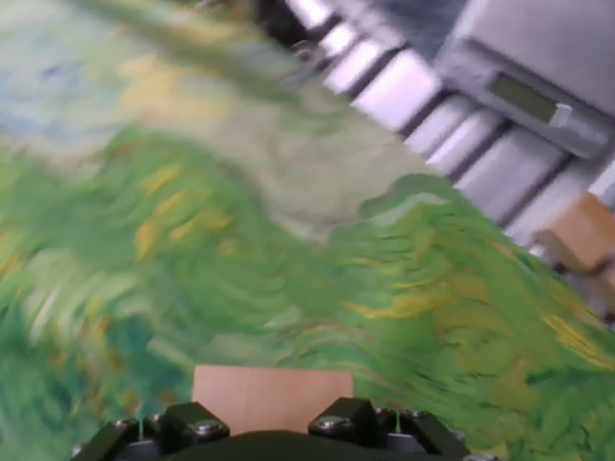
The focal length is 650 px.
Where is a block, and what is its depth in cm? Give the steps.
Location: (584, 236)
Edge pixels: (557, 260), (610, 212)
Apparent size = sqrt((610 - 557)^2 + (260 - 212)^2) = 72 px
Physical size: about 4.0 cm
Distance from the camera = focal length * physical size / apparent size = 650 * 4.0 / 72 = 36.1 cm
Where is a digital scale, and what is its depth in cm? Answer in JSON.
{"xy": [558, 40], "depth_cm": 40.2}
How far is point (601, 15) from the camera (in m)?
0.396
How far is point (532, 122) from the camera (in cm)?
39.6
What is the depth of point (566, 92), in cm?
39.7
